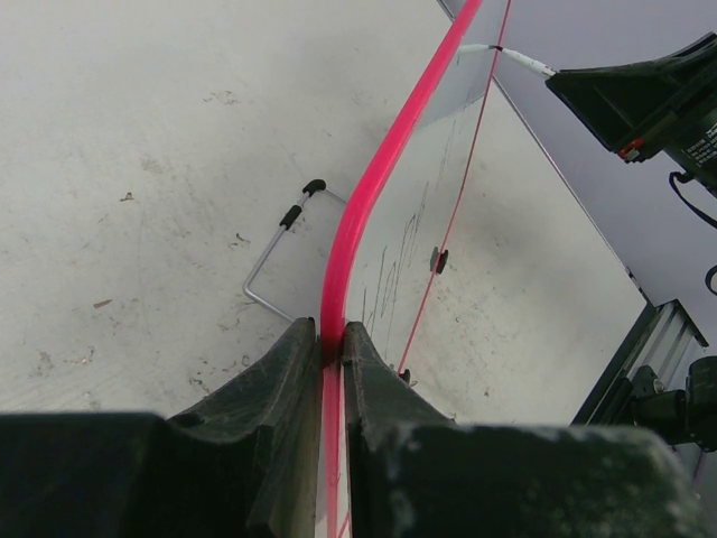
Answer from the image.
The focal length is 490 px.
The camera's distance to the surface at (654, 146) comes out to 39.1 centimeters.
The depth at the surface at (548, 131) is 84.8 centimeters.
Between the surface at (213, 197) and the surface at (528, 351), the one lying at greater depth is the surface at (528, 351).
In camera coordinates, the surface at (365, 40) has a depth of 64.3 centimeters.
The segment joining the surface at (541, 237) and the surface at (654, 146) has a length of 30.1 centimeters.
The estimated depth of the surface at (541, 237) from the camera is 68.6 centimeters.
